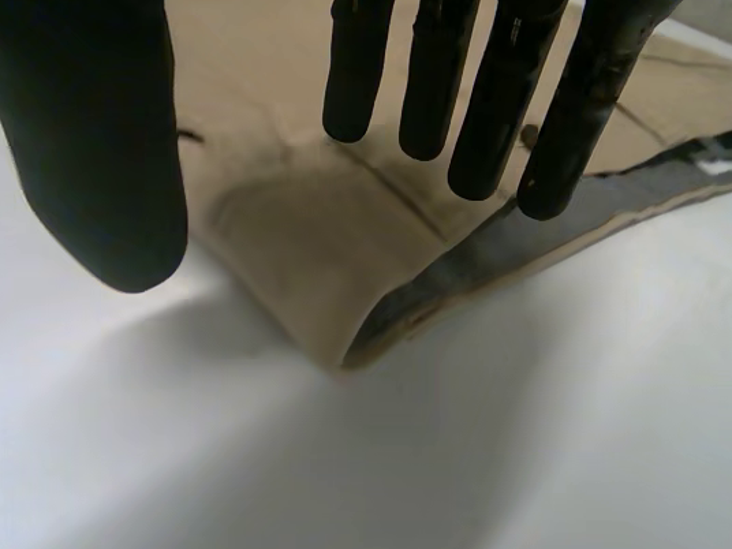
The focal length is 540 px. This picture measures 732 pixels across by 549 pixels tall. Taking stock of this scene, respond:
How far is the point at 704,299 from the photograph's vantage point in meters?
0.194

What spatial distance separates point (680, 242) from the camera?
0.216 m

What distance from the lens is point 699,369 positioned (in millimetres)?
171

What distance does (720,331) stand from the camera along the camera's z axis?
0.606ft

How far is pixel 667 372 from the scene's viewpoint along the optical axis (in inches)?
6.63

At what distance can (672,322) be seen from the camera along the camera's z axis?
18.3cm

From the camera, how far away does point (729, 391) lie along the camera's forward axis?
16.7 centimetres
